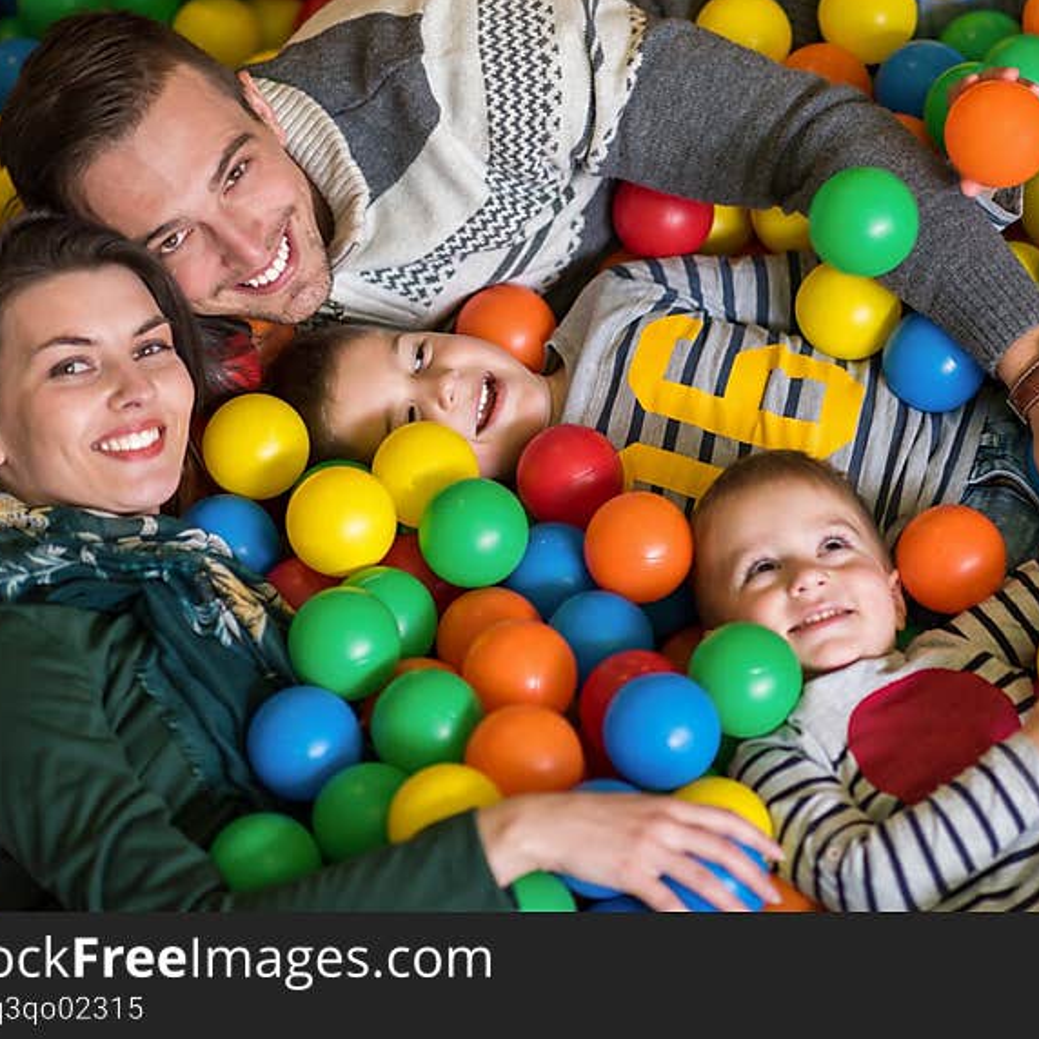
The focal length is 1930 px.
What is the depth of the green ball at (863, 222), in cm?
195.3
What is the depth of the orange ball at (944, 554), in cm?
185.2
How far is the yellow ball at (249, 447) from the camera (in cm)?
197.6
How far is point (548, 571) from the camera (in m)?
1.93
